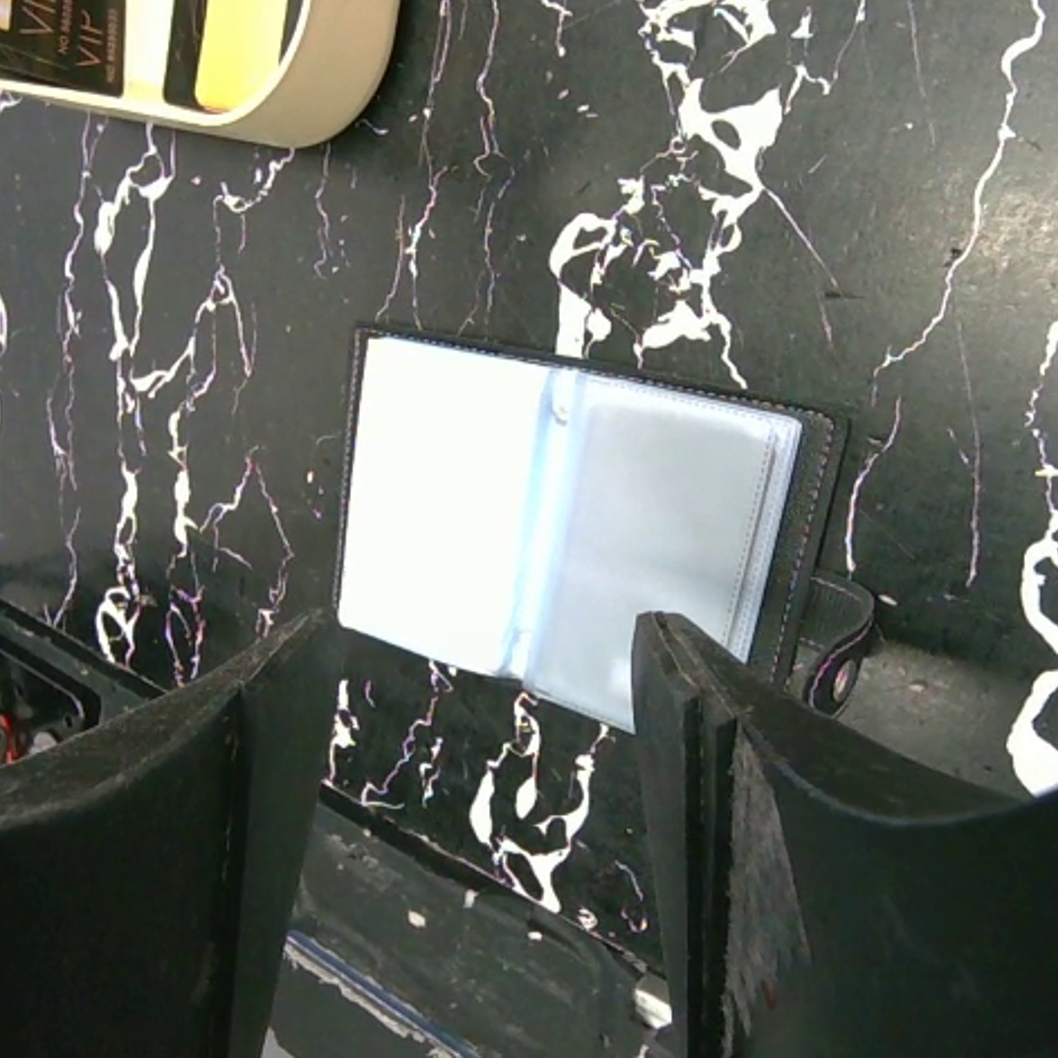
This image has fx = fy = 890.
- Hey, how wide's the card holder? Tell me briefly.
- Probably around 10.0 centimetres.
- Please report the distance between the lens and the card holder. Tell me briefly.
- Estimated at 26.2 centimetres.
